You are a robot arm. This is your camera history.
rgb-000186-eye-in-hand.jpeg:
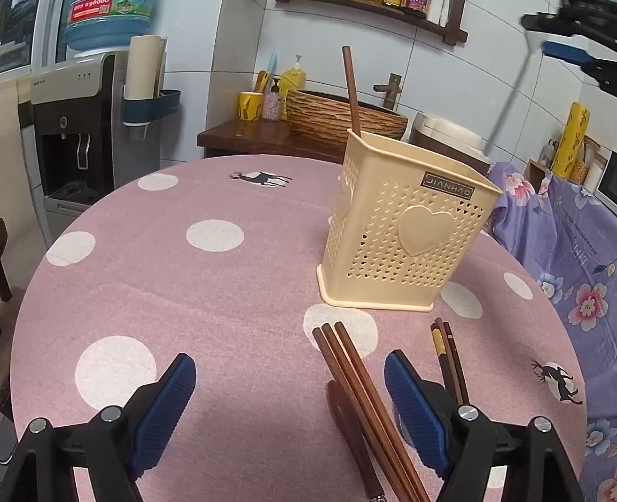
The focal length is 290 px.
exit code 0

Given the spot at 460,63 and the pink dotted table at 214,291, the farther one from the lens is the spot at 460,63.
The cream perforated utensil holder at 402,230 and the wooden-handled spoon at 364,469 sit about 7.2 inches from each other.
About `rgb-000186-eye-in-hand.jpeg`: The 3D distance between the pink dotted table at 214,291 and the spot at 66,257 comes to 7.5 inches.
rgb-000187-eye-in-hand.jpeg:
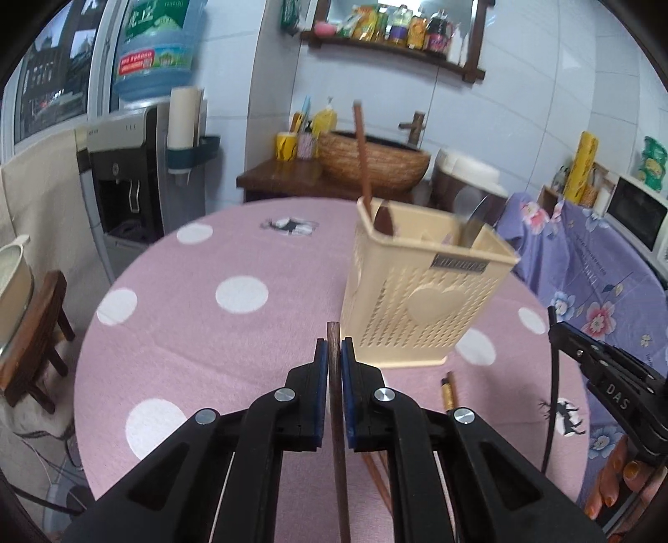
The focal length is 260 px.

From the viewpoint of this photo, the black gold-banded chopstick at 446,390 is 9.5 inches away.
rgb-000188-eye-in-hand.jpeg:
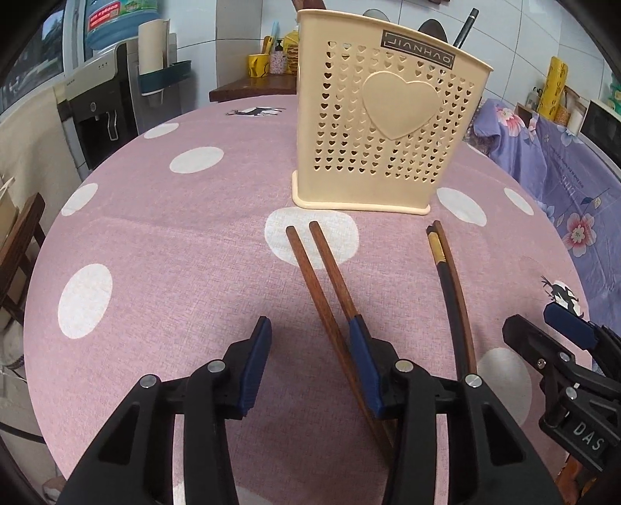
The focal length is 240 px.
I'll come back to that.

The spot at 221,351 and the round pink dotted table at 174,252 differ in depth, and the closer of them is the spot at 221,351.
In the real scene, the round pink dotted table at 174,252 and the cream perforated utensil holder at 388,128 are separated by 6.9 inches, point to point.
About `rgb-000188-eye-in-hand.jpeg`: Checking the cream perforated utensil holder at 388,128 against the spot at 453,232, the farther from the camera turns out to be the spot at 453,232.
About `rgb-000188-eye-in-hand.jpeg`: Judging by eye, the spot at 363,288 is 5.9 inches from the camera.
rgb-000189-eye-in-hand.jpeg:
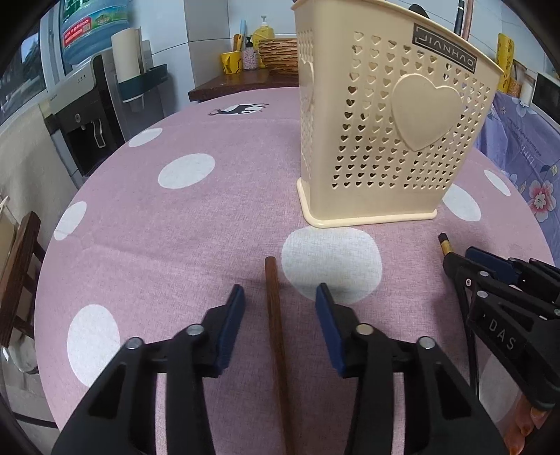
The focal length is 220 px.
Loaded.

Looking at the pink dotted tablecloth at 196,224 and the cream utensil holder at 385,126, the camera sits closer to the cream utensil holder.
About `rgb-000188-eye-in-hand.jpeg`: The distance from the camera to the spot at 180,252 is 6.1 inches.
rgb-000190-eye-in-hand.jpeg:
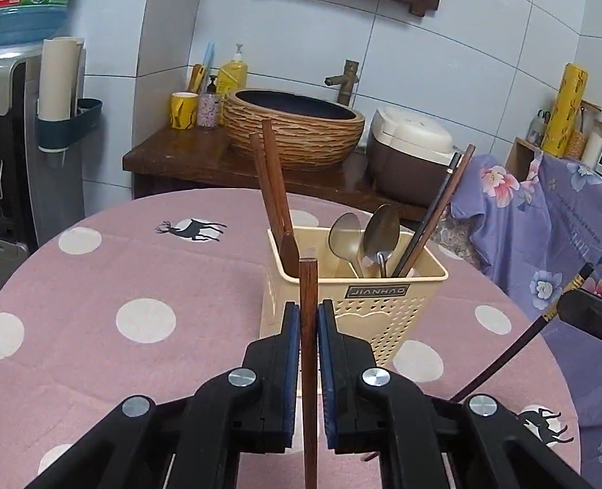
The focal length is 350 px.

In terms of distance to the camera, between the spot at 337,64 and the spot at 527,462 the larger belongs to the spot at 337,64.
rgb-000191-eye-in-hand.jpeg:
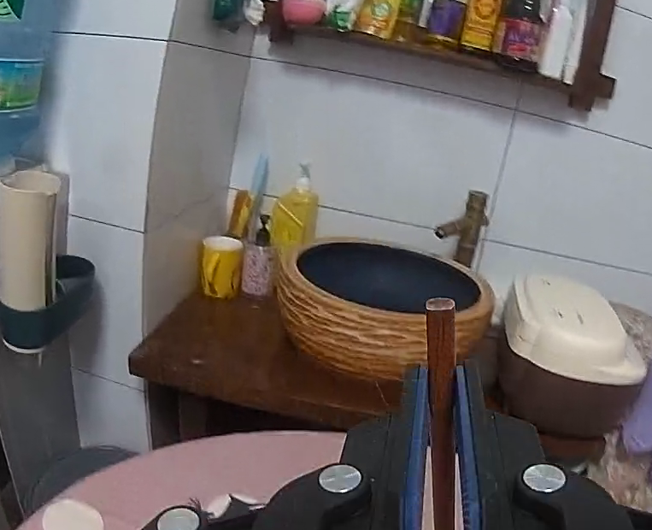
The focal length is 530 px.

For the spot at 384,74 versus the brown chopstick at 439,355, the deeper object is the spot at 384,74.
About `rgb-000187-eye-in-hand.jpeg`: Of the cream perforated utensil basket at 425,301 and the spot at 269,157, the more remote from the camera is the spot at 269,157.
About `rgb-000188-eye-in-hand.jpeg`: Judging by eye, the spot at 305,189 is 7.3 inches from the camera.
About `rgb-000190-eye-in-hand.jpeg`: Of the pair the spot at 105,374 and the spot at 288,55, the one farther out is the spot at 288,55.
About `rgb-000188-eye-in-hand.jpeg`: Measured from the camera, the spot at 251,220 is 7.1 inches away.
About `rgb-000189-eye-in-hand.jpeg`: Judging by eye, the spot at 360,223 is 6.2 inches from the camera.
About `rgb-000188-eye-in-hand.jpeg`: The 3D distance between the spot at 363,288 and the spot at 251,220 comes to 3.9 inches.
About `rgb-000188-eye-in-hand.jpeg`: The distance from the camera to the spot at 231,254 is 6.2 inches.
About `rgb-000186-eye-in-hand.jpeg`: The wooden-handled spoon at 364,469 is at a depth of 5.7 inches.
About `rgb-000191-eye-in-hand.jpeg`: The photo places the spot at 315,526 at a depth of 2.8 inches.
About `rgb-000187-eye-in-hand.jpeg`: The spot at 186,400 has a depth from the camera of 7.5 inches.
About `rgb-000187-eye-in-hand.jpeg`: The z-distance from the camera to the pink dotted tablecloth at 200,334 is 10.0 inches.
